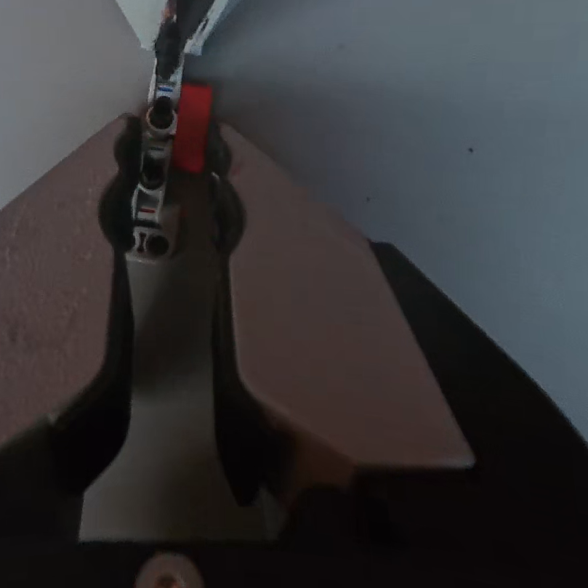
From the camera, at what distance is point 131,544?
0.185 ft

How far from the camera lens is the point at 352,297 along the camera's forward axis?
0.089 meters

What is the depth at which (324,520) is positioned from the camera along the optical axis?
0.065 metres

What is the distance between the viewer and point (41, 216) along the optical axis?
92mm

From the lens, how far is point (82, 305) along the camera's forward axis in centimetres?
8.0

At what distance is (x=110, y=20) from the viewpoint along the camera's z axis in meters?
0.143

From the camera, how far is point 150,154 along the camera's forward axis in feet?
0.452

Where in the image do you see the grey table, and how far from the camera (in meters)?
[536, 166], 0.170 meters
